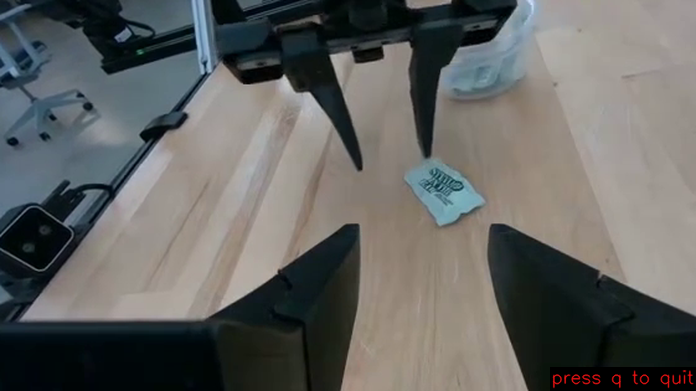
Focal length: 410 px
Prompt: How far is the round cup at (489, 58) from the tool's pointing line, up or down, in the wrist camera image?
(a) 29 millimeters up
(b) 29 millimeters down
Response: a

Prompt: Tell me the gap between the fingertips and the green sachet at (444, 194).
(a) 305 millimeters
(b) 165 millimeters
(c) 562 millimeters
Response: b

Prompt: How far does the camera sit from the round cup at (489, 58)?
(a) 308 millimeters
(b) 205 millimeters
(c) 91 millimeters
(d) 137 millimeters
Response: a

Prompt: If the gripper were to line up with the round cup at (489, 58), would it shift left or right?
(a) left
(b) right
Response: b

